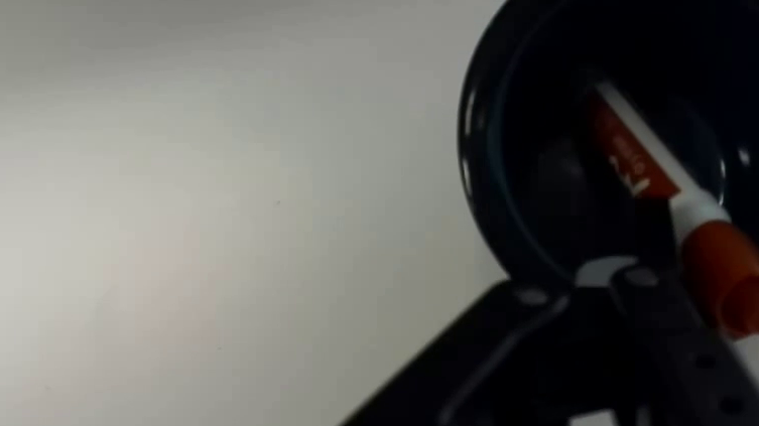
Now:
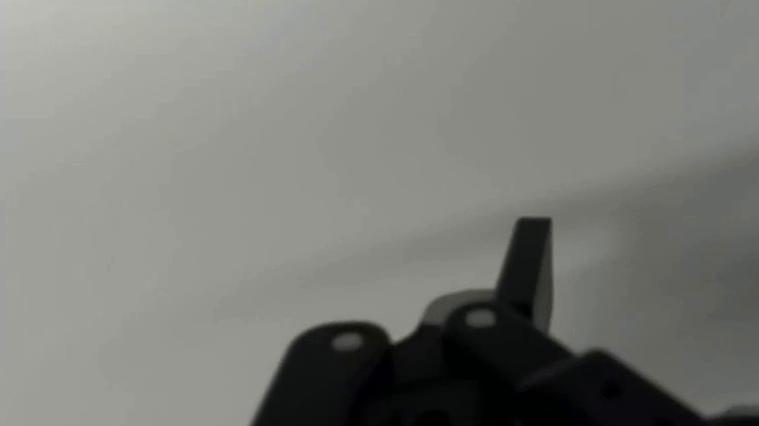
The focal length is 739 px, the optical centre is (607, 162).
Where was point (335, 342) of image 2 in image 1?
on the gripper
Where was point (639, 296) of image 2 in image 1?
out of view
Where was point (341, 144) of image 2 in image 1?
out of view
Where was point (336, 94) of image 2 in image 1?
out of view
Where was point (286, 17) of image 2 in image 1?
out of view
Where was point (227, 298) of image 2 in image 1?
out of view
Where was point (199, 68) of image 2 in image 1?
out of view
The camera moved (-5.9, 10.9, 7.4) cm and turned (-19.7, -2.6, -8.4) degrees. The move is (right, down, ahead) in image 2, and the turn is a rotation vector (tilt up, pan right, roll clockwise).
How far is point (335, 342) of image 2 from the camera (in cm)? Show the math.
Match in image 1: it moves with the camera, so can't triangulate
Depth by eye: about 10.6 cm
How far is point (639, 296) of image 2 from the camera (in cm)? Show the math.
Match in image 1: out of view, so can't triangulate
Depth by eye: about 21.5 cm
